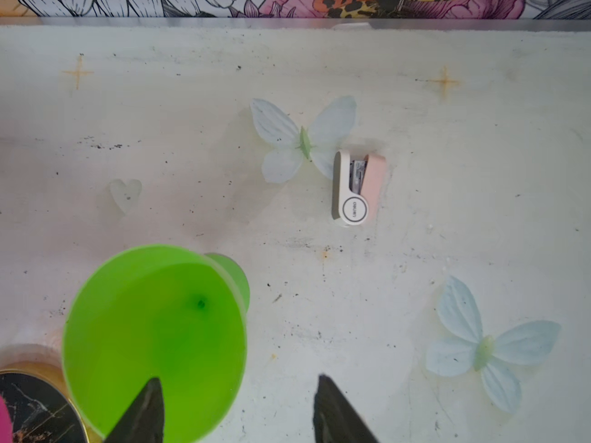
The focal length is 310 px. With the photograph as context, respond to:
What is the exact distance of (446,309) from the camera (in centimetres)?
31.3

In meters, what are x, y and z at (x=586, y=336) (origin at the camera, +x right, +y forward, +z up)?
(0.251, 0.325, -0.095)

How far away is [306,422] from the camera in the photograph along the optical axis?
0.947 feet

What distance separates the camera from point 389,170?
0.319 m

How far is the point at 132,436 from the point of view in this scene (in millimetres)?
63

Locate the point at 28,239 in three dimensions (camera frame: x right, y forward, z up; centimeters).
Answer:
(-27.6, 27.0, -1.8)

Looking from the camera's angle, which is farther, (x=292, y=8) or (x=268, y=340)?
(x=292, y=8)

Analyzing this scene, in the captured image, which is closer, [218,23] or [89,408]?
[89,408]

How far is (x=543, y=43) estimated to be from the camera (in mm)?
346

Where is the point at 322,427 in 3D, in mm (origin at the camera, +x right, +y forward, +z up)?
(6, 84, -51)

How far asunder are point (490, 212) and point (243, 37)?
0.291 metres

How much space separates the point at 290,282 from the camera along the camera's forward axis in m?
0.298

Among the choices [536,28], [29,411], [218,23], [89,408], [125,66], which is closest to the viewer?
[89,408]

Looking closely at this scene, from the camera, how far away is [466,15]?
360mm

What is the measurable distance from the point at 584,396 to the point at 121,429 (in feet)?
1.298

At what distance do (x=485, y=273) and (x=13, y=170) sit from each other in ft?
1.574

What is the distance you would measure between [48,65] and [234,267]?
0.949 feet

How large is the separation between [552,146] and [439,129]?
102 millimetres

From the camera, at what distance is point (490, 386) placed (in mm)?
311

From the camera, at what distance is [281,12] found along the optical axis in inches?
13.16

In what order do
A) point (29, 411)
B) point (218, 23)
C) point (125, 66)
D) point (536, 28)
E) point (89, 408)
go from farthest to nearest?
point (536, 28) → point (218, 23) → point (125, 66) → point (29, 411) → point (89, 408)

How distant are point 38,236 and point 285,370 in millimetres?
279

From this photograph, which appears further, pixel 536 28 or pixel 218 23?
pixel 536 28
